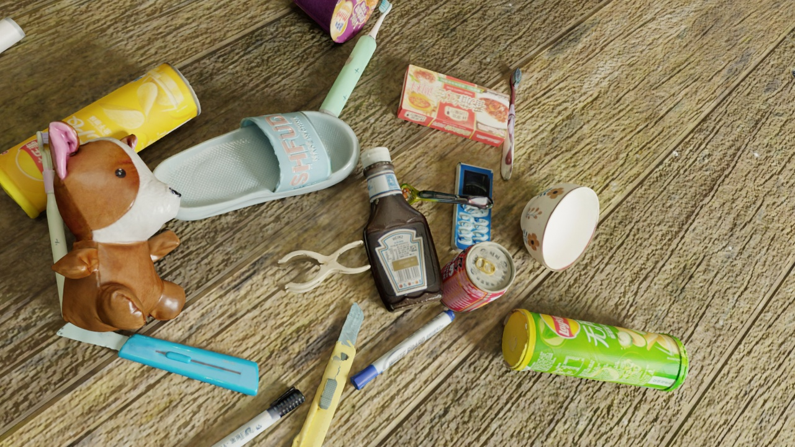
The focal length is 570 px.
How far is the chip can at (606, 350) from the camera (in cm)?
68.7
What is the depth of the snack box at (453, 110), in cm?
78.9
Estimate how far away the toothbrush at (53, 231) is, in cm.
56.4
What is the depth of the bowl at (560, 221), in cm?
73.0
